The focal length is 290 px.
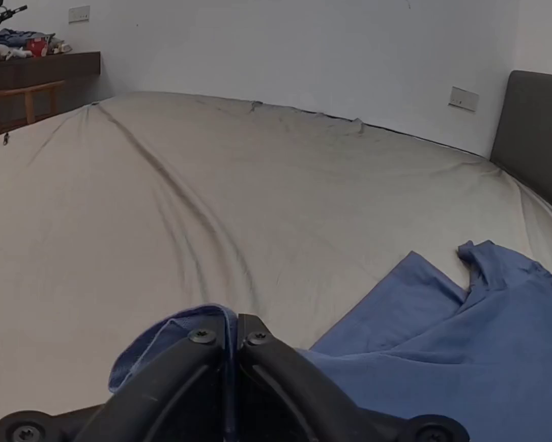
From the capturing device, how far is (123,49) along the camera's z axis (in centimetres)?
125.0

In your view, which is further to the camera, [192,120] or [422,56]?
[422,56]

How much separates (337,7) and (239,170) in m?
1.077

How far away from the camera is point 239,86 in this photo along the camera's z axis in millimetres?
1329

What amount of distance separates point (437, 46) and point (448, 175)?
78.6cm

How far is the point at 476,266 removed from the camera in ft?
1.337

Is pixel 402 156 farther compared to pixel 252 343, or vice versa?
pixel 402 156

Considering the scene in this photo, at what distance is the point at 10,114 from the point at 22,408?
1525mm

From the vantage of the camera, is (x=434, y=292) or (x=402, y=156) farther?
(x=402, y=156)

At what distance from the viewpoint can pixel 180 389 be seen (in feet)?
0.213

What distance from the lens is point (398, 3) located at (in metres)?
1.044

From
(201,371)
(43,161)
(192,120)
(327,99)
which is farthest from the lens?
(327,99)

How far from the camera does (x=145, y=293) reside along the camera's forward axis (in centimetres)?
28.2

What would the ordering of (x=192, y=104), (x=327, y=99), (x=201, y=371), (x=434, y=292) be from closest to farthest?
(x=201, y=371) < (x=434, y=292) < (x=192, y=104) < (x=327, y=99)

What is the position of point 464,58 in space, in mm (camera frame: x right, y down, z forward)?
(996, -776, 1128)

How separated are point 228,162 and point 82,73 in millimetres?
1276

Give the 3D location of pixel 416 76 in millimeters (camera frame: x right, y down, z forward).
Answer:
(720, -682, 1217)

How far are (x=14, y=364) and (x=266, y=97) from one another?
4.623 feet

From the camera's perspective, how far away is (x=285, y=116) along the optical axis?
116.1 centimetres

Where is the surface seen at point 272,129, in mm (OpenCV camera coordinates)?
(-8, -309, 945)

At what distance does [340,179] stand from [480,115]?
123.2cm

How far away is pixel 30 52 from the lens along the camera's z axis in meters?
0.863

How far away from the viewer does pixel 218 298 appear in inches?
11.75
